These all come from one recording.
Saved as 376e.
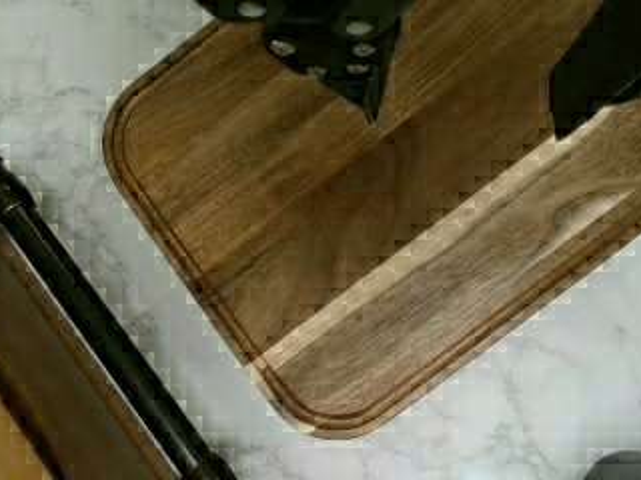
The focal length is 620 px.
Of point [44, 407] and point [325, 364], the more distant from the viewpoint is point [325, 364].
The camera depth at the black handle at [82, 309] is 38.8 centimetres.
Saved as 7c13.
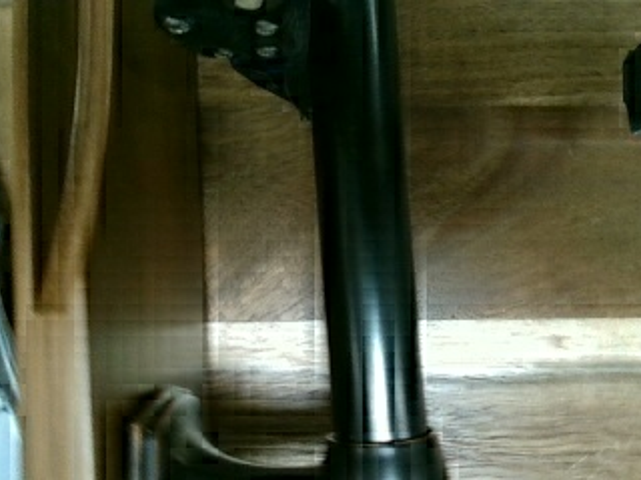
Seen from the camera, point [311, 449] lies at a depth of 19.9 centimetres.
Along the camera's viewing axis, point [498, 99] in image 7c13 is 21.0 centimetres out.
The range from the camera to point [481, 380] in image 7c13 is 20.0 centimetres.
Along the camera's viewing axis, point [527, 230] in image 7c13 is 20.5 centimetres out.
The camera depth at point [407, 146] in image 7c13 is 20.8 centimetres.
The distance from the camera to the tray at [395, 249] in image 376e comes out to 43.5 centimetres.
